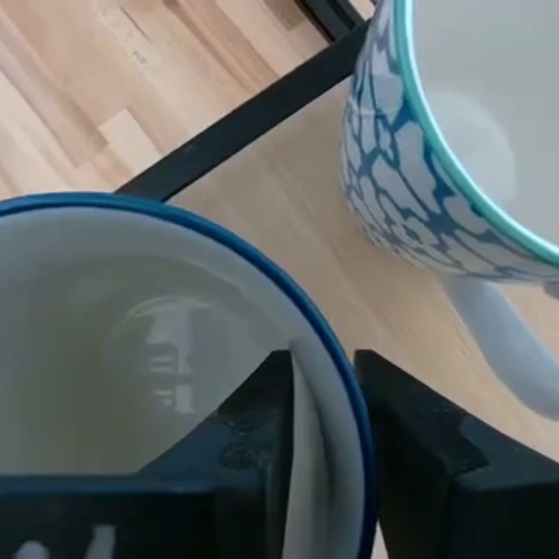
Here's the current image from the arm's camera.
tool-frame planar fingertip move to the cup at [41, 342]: left by 66 mm, up by 1 mm
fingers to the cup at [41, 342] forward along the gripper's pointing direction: 9 mm
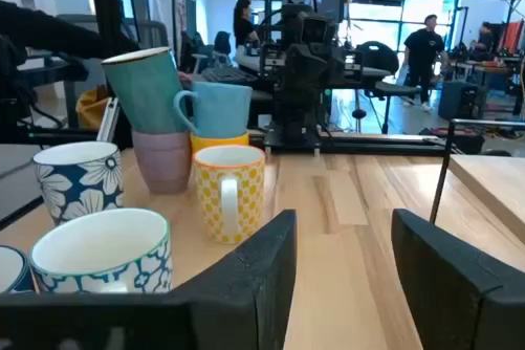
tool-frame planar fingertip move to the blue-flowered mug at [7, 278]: left by 189 mm, down by 76 mm
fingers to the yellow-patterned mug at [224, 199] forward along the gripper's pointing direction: 230 mm
